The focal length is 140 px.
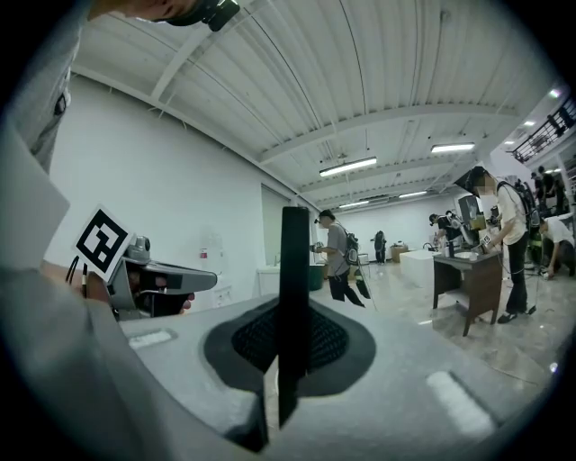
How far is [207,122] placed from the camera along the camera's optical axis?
1.43 metres

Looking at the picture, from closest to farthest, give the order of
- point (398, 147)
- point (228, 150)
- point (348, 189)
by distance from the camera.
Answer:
point (228, 150), point (398, 147), point (348, 189)

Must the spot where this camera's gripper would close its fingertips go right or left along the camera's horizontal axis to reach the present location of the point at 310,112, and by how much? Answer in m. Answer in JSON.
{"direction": "right", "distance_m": 0.273}

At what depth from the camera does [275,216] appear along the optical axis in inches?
129.50

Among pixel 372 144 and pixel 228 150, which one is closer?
pixel 228 150

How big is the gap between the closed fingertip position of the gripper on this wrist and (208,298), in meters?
1.57

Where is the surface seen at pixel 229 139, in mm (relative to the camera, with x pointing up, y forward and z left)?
(1354, 1807, 974)

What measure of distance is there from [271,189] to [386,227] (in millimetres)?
4828

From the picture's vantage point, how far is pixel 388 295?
215.1cm

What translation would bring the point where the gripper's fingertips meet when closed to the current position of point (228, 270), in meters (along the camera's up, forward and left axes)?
(-0.558, 1.617, 0.877)

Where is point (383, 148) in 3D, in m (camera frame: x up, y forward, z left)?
(1.689, 2.397, -1.974)

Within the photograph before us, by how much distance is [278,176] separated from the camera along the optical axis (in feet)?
9.91

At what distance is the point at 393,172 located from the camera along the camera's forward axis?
3053mm

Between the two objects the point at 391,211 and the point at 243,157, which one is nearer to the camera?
the point at 243,157

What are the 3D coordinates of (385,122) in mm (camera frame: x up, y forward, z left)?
(1563, 1531, -1408)

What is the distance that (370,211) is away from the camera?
5.33 m

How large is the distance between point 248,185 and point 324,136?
154.0 centimetres

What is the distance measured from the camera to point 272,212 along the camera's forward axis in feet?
10.33

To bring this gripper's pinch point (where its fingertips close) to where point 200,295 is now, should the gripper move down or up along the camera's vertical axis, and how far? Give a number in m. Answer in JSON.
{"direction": "down", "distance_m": 0.713}

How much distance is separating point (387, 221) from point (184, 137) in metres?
6.56

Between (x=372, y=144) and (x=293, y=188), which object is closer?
(x=372, y=144)

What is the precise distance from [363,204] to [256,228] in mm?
4653

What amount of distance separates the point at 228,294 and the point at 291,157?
2675 millimetres

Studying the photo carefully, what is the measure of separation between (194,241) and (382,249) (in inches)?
233.05

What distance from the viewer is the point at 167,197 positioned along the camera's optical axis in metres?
1.13

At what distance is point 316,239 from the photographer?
17.528 ft

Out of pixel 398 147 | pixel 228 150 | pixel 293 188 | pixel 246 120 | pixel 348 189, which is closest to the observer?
pixel 246 120
